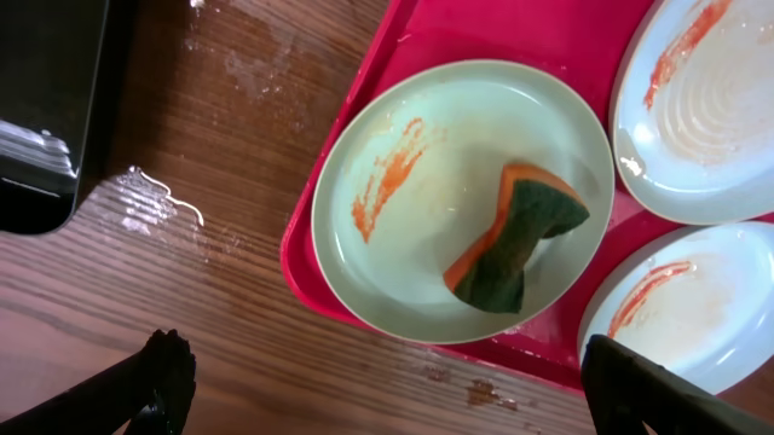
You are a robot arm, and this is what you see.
Input: After turning this image 90 degrees to the right, is the pale mint-white round plate at (692, 114) in the bottom or top half?
Output: Bottom.
Input: If this photo were printed as a transparency, would the pale mint-white round plate at (692, 114) appear on the left or right when viewed face-up?
Output: Right.
Input: When adding a border on one side to centre the large red rectangular plastic tray at (565, 36), which side gets the border, right or left?
Output: Right.
